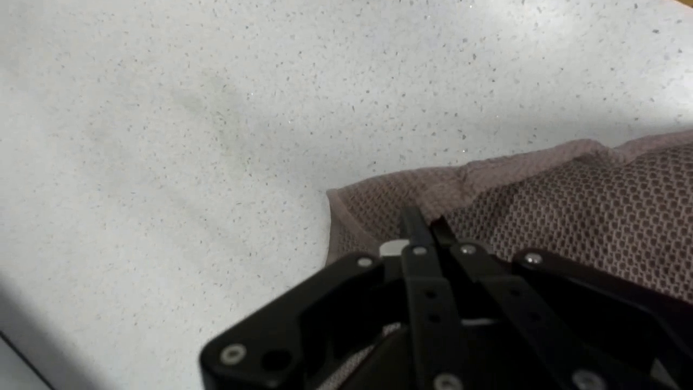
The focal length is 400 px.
How far off is the spot at (164,252) from whoever took this picture? Maybe 15.0 inches.
Not the pixel distance, the real one: how far is the spot at (57,374) from the spot at (164,252)? ~10.0 inches
Which object lies further away from the lens, the spot at (20,257) or the spot at (472,330)? Farther: the spot at (20,257)
Estimate the camera's range to the spot at (252,197). The depth is 13.2 inches.
Need depth of the spot at (18,288) from the camera. That's 18.8 inches.
How far is the spot at (472,330) from the spot at (252,197)? They're about 10.6 inches apart.
